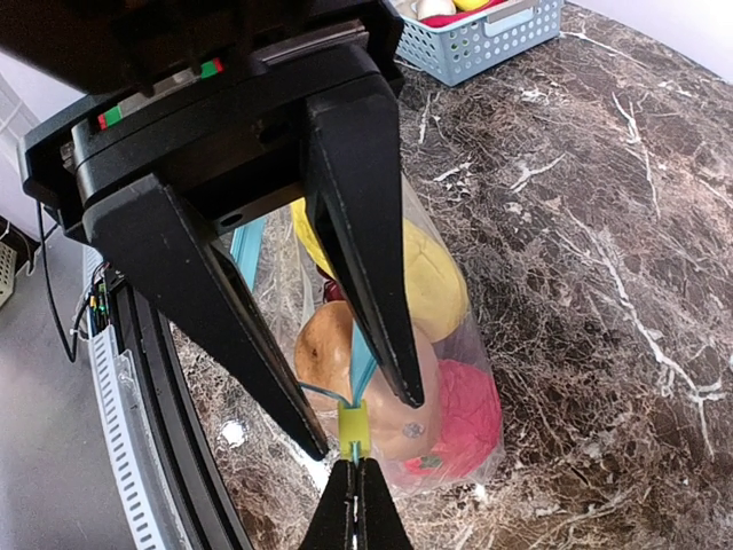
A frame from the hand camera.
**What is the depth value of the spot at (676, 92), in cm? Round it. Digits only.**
31

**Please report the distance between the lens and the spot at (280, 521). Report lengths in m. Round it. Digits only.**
0.25

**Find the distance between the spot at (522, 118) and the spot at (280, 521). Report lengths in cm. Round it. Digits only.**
42

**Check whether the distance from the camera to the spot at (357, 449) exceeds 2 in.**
yep

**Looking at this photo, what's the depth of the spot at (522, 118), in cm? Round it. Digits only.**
35

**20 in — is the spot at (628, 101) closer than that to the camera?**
yep

